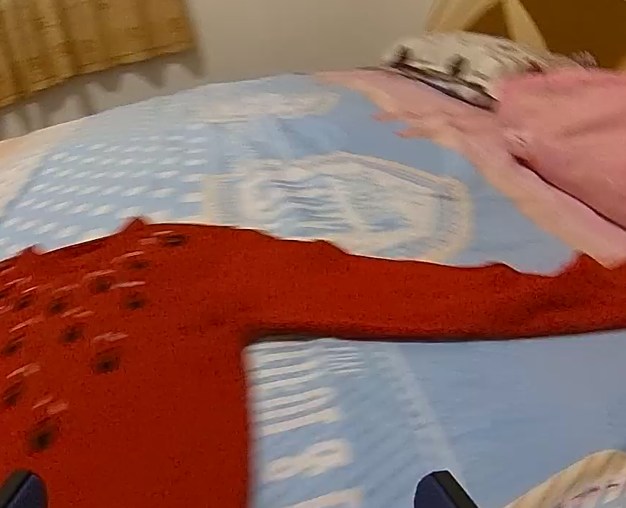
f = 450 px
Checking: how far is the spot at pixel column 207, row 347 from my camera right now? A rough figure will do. 31 centimeters.
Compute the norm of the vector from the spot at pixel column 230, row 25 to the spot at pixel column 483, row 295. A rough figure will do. 211 centimeters.
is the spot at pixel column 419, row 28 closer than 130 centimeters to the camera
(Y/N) N.
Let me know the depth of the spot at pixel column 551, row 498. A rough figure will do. 17 centimeters.
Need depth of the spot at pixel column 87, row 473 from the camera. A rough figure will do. 21 centimeters.
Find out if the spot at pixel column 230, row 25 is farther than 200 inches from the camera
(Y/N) N.
